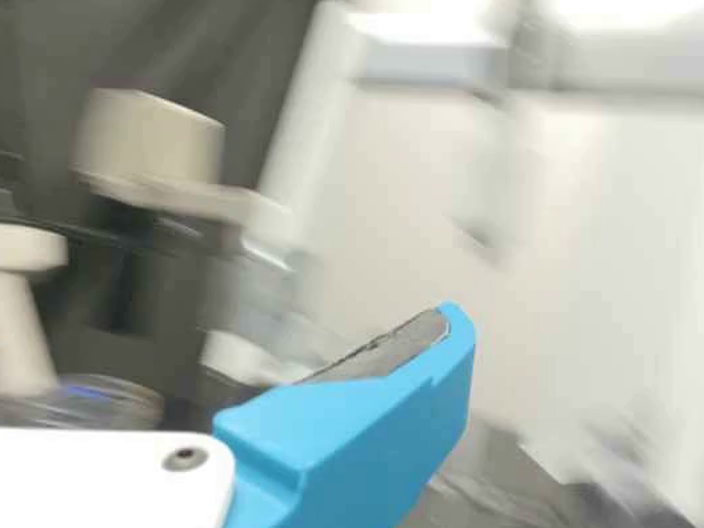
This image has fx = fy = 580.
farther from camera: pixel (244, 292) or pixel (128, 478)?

Pixel (244, 292)

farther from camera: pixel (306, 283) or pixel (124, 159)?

Pixel (124, 159)

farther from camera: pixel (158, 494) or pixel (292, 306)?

Pixel (292, 306)

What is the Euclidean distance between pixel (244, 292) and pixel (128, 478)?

0.329 m

